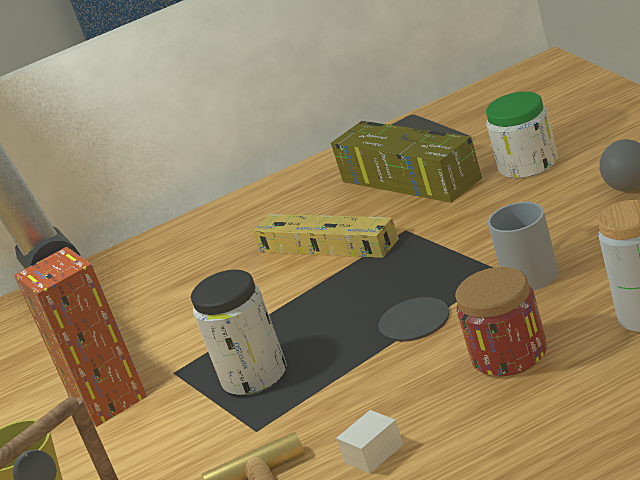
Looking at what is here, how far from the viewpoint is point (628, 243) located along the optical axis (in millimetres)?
1545

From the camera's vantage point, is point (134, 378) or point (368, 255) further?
point (368, 255)

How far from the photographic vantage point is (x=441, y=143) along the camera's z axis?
2001mm

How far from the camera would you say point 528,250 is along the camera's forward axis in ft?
5.628

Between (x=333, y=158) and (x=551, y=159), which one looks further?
(x=333, y=158)

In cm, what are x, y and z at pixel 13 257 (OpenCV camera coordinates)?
(-45.6, 2.6, 217.9)

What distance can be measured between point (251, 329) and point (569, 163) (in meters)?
0.559

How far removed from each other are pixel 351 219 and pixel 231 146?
1.196 feet

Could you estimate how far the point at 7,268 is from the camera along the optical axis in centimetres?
218.2

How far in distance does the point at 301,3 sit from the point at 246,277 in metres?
0.657

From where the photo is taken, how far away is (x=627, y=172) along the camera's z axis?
6.031 ft

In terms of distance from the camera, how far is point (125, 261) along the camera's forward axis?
211.9cm

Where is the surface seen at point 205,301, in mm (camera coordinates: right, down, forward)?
(-131, 70, 1671)

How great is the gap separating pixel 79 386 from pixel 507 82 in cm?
89.6

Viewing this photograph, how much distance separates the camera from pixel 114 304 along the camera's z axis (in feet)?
6.611

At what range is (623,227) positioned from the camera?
153.9 centimetres

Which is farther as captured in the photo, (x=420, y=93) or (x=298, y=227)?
(x=420, y=93)
